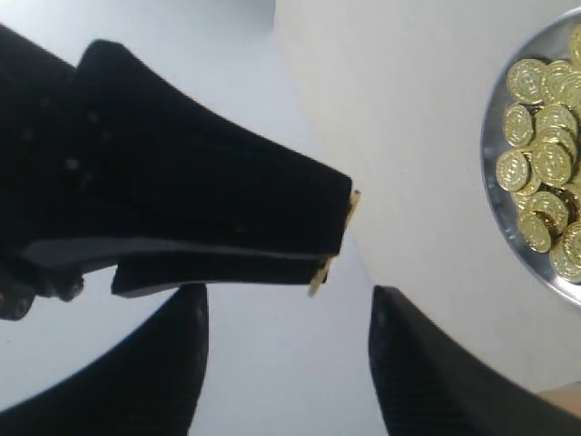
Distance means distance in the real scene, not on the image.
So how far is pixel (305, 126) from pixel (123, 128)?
80.2 cm.
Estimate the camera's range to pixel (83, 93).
10.4 cm.
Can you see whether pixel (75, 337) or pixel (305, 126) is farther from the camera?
Pixel (305, 126).
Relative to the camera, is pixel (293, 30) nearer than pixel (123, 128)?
No.
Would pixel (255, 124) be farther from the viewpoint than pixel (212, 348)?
Yes.
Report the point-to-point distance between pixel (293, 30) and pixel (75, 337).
67.2 cm.
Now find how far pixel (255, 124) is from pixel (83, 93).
78.0 cm.
